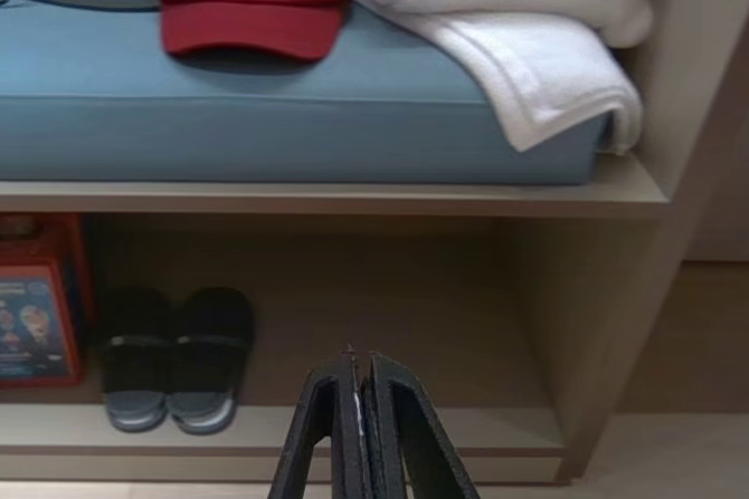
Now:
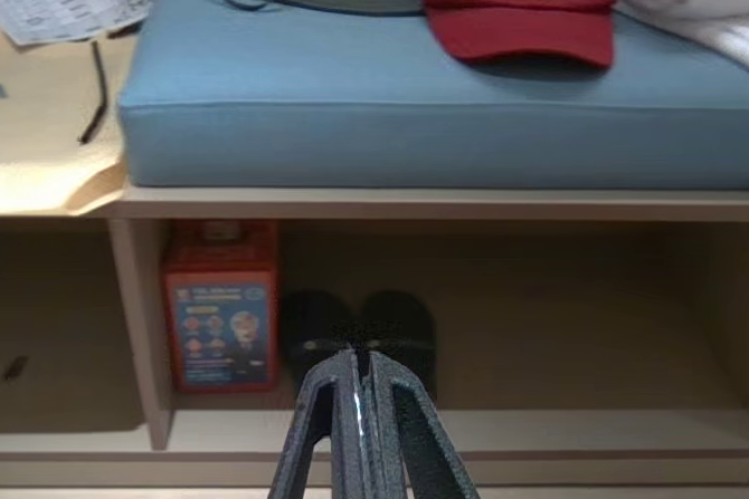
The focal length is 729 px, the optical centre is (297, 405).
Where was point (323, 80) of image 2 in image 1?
[27, 74]
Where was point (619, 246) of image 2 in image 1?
[467, 245]
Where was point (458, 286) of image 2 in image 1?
[294, 284]
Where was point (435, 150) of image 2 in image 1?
[144, 143]
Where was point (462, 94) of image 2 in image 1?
[164, 87]
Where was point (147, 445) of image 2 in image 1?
out of view
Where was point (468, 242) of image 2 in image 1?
[315, 241]
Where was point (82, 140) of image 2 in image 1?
out of view
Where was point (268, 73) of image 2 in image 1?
out of view
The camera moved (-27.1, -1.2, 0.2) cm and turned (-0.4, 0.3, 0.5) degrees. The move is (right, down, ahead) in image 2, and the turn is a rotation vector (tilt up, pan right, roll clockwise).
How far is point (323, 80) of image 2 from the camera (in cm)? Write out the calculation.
Same point in image 1: (27, 74)
Lens distortion: small
Without the rotation = (27, 74) rotated by (0.4, -0.3, -0.5) degrees = (19, 70)
Disparity in x = 19 - 323 = -304 px
Pixels from centre = 19 - 297 = -278 px
Depth = (focal length * move right - pixels from centre * move ahead) / disparity = (729 * (-27.1) - (-278) * 0.2) / (-304) = (-19755.9 - (-55.6)) / (-304) = -19700.3 / (-304) = 64.8 cm
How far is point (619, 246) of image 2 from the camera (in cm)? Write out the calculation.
Same point in image 1: (467, 245)
Lens distortion: small
Without the rotation = (467, 245) rotated by (0.4, -0.3, -0.5) degrees = (462, 238)
Disparity in x = 462 - 619 = -157 px
Pixels from centre = 462 - 297 = 165 px
Depth = (focal length * move right - pixels from centre * move ahead) / disparity = (729 * (-27.1) - 165 * 0.2) / (-157) = (-19755.9 - 33) / (-157) = -19788.9 / (-157) = 126.0 cm
